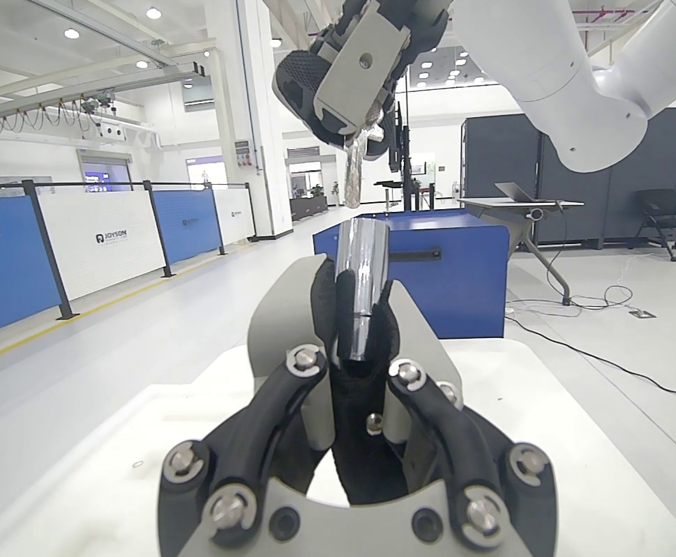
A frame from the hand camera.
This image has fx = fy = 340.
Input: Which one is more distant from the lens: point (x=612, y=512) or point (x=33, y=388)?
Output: Farther: point (x=33, y=388)
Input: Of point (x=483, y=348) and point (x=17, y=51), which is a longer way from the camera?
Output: Point (x=17, y=51) is farther.
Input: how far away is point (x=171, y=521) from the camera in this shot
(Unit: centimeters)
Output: The camera is 6 centimetres from point (x=171, y=521).
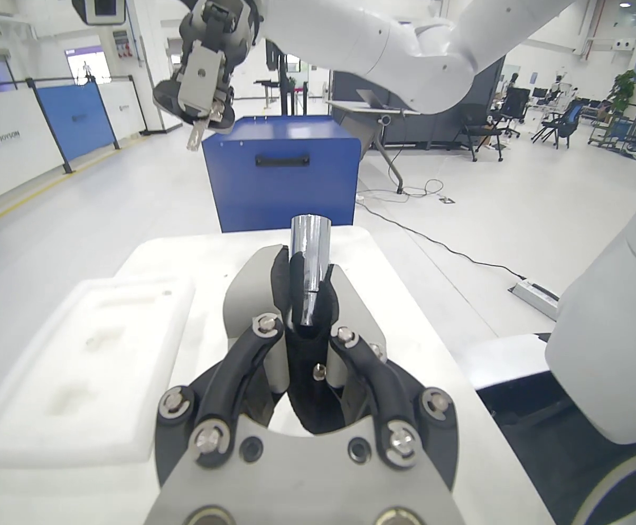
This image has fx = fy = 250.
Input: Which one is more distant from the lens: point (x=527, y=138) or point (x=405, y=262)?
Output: Farther: point (x=527, y=138)
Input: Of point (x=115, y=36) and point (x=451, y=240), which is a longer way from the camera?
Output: Point (x=115, y=36) is farther.
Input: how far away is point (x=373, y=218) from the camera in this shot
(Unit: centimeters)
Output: The camera is 217 centimetres from point (x=373, y=218).
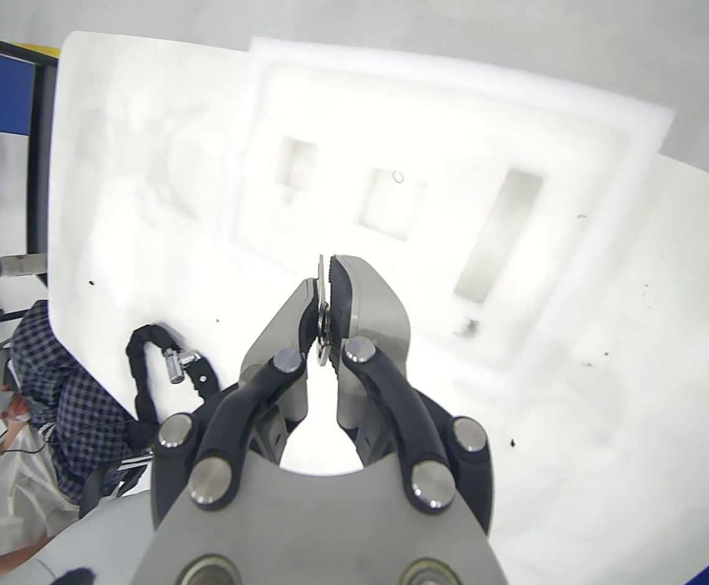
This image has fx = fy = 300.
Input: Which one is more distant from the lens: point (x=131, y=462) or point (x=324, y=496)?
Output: Farther: point (x=131, y=462)
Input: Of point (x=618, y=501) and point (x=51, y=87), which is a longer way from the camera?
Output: Point (x=51, y=87) is farther.
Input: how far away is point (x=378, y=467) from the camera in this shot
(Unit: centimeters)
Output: The camera is 6 centimetres from point (x=378, y=467).
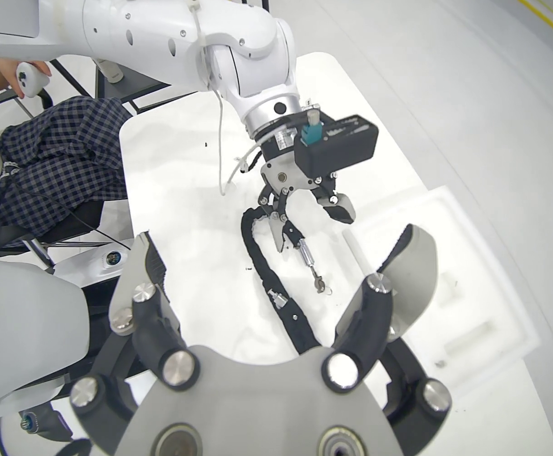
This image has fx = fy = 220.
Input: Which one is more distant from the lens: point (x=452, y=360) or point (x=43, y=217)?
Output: Farther: point (x=43, y=217)
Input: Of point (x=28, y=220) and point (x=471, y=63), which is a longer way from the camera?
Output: Point (x=471, y=63) is farther.
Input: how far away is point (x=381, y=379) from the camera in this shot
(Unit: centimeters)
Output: The camera is 36 centimetres from point (x=381, y=379).
